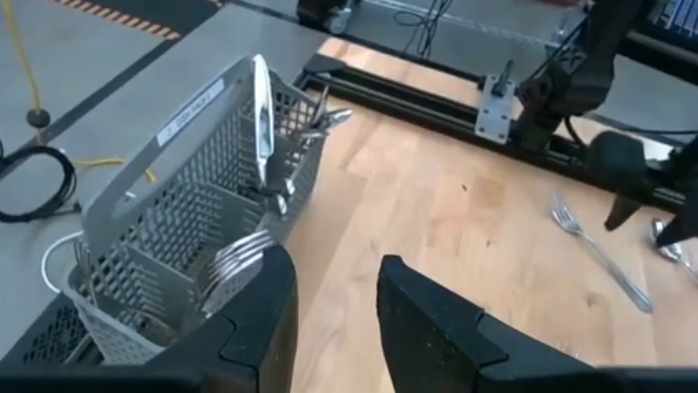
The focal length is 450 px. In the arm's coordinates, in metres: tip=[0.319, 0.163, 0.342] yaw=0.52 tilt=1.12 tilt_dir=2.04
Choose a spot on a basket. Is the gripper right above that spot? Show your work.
Basket: pixel (157, 234)
Going straight down, the gripper lands: below the picture
Offset right in the picture ≈ -0.119 m
Offset up in the picture ≈ 0.187 m
Picture right, in the arm's axes = (cos(yaw), sin(yaw)) = (cos(0.52), sin(0.52)) = (0.868, 0.497)
Picture up, in the arm's axes = (-sin(yaw), cos(yaw)) = (-0.497, 0.868)
Move = offset right · picture right + offset up · picture up = -0.119 · (0.868, 0.497) + 0.187 · (-0.497, 0.868) = (-0.196, 0.103) m
Target = tip + move = (0.319, 0.163) + (-0.196, 0.103) = (0.123, 0.266) m
Distance to move = √((-0.196)² + 0.103²) = 0.221 m
Lined up (within 0.02 m)? 0.221 ≥ 0.02, so no
